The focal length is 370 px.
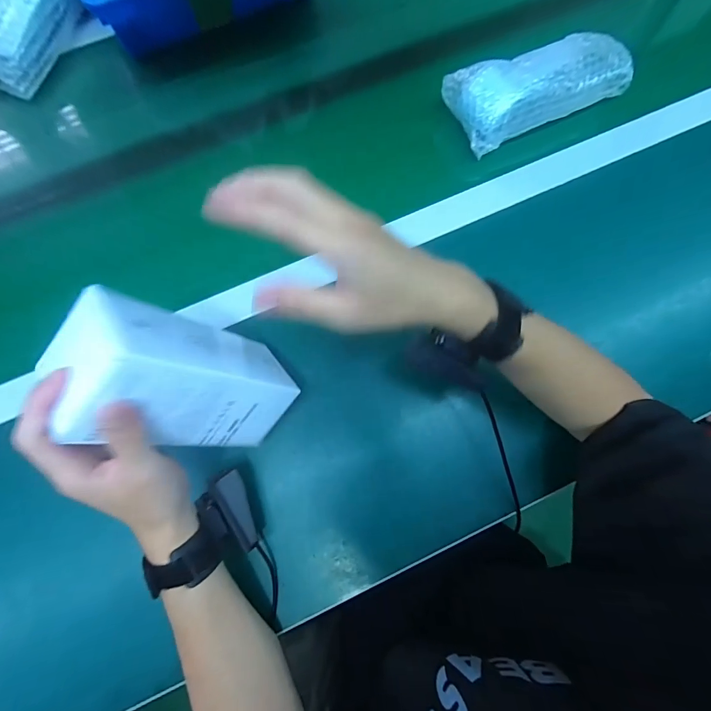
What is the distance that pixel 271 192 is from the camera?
0.714 feet

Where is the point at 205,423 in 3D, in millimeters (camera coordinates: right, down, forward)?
(-115, 52, 282)

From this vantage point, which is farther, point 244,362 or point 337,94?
point 337,94

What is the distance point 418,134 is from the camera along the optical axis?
52.4 centimetres

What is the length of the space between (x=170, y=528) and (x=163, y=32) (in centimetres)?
57.9

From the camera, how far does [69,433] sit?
21.9 cm

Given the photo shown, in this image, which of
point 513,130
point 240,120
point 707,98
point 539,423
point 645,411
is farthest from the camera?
point 240,120

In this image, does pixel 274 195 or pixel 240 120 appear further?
pixel 240 120

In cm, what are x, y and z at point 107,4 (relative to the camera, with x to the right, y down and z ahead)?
(-27.9, -39.5, 41.3)

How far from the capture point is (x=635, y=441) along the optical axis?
0.893ft

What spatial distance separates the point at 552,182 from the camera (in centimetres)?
44.4

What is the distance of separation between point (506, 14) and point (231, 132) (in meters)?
0.533

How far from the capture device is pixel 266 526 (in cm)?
36.2

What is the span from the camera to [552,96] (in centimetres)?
40.6

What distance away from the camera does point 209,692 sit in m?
0.280

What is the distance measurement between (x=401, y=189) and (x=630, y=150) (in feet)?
0.940

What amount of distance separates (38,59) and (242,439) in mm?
546

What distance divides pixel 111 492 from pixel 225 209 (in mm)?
198

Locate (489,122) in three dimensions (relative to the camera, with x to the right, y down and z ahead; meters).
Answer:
(0.148, -0.258, 0.404)

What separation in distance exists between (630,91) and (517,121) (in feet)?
3.312

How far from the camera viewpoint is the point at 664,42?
0.926 meters

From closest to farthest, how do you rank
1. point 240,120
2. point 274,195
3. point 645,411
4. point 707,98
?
1. point 274,195
2. point 645,411
3. point 707,98
4. point 240,120
